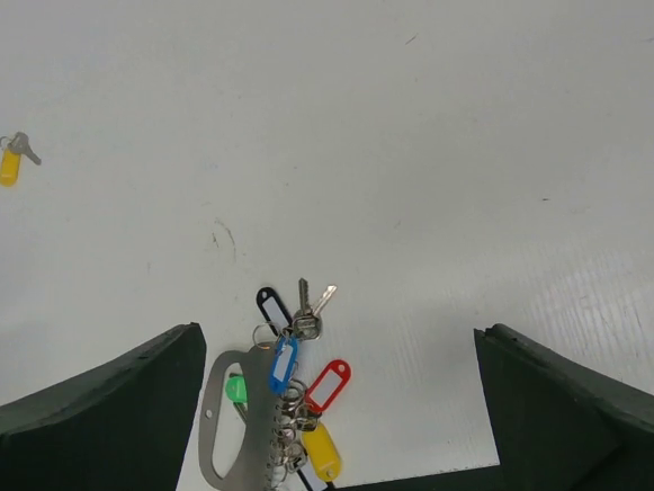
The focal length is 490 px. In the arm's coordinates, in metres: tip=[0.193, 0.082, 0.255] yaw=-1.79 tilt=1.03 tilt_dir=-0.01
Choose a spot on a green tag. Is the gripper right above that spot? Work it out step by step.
Green tag: pixel (238, 383)
Going straight down, the gripper lands at: (443, 330)
Offset right in the picture ~ -0.179 m
Offset up in the picture ~ -0.046 m
Picture right, in the arm's axes = (cos(yaw), sin(yaw)) = (cos(-1.79), sin(-1.79)) = (-0.217, -0.976)
Picture up, in the arm's axes = (-sin(yaw), cos(yaw)) = (0.976, -0.217)
Move = offset right * picture right + offset up * picture up = -0.179 * (-0.217, -0.976) + (-0.046) * (0.976, -0.217) = (-0.006, 0.185) m
New position = tip + move = (0.193, 0.082) + (-0.006, 0.185) = (0.187, 0.267) m
Distance to move = sqrt((-0.006)**2 + 0.185**2) = 0.185 m
Lined up (within 0.02 m)? 0.185 >= 0.02, so no
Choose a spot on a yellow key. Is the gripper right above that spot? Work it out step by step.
Yellow key: pixel (316, 439)
Going straight down, the gripper lands at: (443, 330)
Offset right in the picture ~ -0.106 m
Offset up in the picture ~ -0.090 m
Picture right, in the arm's axes = (cos(yaw), sin(yaw)) = (cos(-1.79), sin(-1.79)) = (-0.217, -0.976)
Picture up, in the arm's axes = (-sin(yaw), cos(yaw)) = (0.976, -0.217)
Move = offset right * picture right + offset up * picture up = -0.106 * (-0.217, -0.976) + (-0.090) * (0.976, -0.217) = (-0.065, 0.123) m
New position = tip + move = (0.193, 0.082) + (-0.065, 0.123) = (0.128, 0.205) m
Distance to move = sqrt((-0.065)**2 + 0.123**2) = 0.139 m
Lined up (within 0.02 m)? 0.139 >= 0.02, so no
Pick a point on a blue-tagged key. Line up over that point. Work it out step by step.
Blue-tagged key: pixel (287, 344)
Going straight down, the gripper lands at: (443, 330)
Offset right in the picture ~ -0.125 m
Offset up in the picture ~ -0.011 m
Picture right, in the arm's axes = (cos(yaw), sin(yaw)) = (cos(-1.79), sin(-1.79)) = (-0.217, -0.976)
Picture up, in the arm's axes = (-sin(yaw), cos(yaw)) = (0.976, -0.217)
Move = offset right * picture right + offset up * picture up = -0.125 * (-0.217, -0.976) + (-0.011) * (0.976, -0.217) = (0.016, 0.124) m
New position = tip + move = (0.193, 0.082) + (0.016, 0.124) = (0.209, 0.206) m
Distance to move = sqrt(0.016**2 + 0.124**2) = 0.125 m
Lined up before moving (within 0.02 m)? 0.125 >= 0.02, so no
